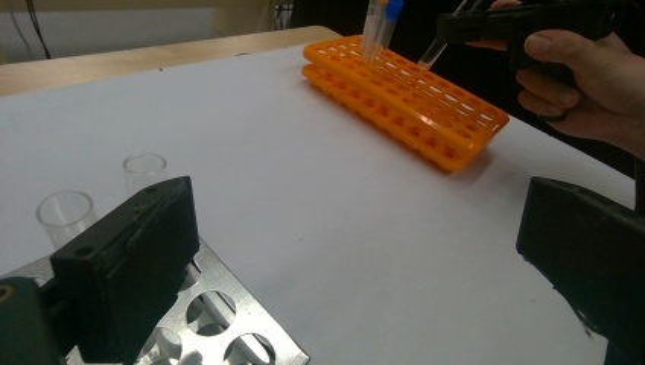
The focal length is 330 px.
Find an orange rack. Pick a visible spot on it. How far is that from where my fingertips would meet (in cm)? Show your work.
Where the fingertips would meet: at (350, 204), depth: about 11.4 cm
Orange rack: at (428, 113), depth: about 35.8 cm
Forward = object depth - fingertip depth = 35.8 - 11.4 = 24.4 cm
Right of the fingertips: about 10.5 cm
Down from the fingertips: about -8.3 cm
Distance = sqrt(forward^2 + right^2 + down^2) = sqrt(24.4^2 + 10.5^2 + (-8.3)^2) = 27.8 cm
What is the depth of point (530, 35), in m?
0.27
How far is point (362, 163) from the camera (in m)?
0.34
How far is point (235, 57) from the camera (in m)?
0.46
